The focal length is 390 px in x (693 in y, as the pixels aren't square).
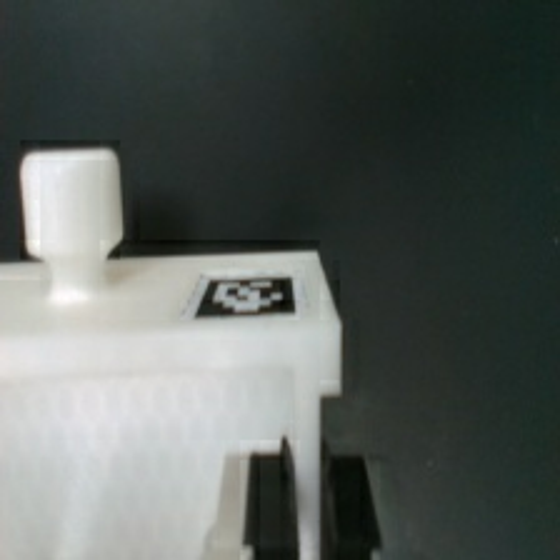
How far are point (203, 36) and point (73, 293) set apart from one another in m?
0.064

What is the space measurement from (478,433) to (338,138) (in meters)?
0.076

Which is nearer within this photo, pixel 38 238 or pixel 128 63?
pixel 38 238

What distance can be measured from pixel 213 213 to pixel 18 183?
2.30 inches

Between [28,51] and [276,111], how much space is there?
7.3 cm

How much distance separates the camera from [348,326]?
0.430 ft

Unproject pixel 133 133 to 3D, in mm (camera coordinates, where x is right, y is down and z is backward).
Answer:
(-46, -24, -120)

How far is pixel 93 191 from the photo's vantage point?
7.0cm

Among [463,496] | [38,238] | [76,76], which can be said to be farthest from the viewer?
[463,496]

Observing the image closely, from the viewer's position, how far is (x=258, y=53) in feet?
0.393

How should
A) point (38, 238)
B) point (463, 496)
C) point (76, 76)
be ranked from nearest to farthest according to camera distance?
point (38, 238), point (76, 76), point (463, 496)

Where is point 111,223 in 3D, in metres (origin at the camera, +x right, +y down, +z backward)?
(-0.032, -0.005, -0.073)

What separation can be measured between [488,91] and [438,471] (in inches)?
2.88

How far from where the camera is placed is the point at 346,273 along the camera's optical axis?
0.129 meters

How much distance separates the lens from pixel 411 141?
126 mm

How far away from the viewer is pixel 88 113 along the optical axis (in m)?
0.119

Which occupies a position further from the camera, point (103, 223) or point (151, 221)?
point (151, 221)

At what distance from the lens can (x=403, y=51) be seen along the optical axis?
0.123 meters

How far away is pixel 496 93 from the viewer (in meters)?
0.126

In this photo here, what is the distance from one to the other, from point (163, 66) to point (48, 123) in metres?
0.035

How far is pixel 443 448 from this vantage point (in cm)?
13.7

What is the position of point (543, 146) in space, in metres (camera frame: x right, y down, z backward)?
(0.084, -0.024, -0.128)
